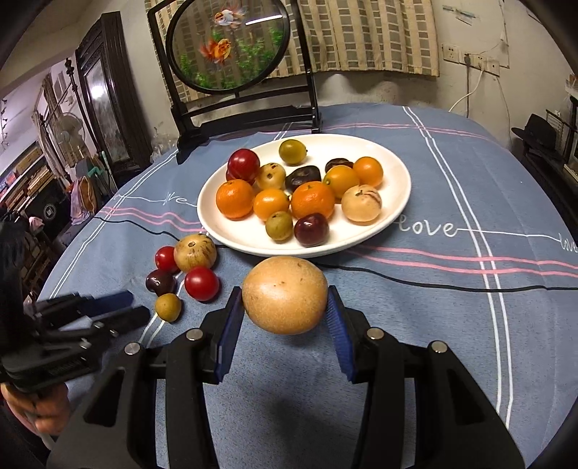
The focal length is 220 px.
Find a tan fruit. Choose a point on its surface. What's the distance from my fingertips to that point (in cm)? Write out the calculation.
Where the fingertips would meet: at (288, 296), depth ≈ 12.9 cm
Tan fruit: at (284, 290), depth ≈ 10.4 cm
Ahead = object depth - fingertip depth = 10.4 - 12.9 = -2.5 cm
Right of the fingertips ≈ -0.2 cm
Down from the fingertips ≈ -1.0 cm
Distance = √(ahead² + right² + down²) = √((-2.5)² + (-0.2)² + (-1.0)²) = 2.7 cm
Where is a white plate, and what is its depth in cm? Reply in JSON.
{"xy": [245, 235], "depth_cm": 23.4}
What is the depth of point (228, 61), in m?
0.369
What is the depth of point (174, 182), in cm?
41.7
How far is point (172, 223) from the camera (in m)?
0.281
